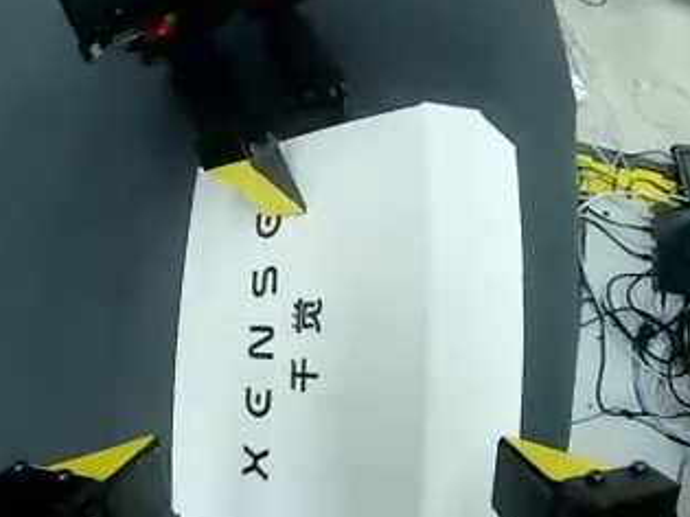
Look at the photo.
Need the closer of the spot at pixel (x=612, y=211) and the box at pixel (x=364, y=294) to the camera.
the box at pixel (x=364, y=294)
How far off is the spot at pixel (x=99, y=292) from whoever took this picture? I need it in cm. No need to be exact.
roughly 29 centimetres
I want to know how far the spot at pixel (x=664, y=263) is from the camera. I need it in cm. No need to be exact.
roughly 87 centimetres
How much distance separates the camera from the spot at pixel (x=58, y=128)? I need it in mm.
roughly 328 millimetres
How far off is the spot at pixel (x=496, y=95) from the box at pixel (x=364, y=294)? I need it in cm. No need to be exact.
roughly 19 centimetres
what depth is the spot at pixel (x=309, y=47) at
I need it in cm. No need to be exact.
roughly 21 centimetres
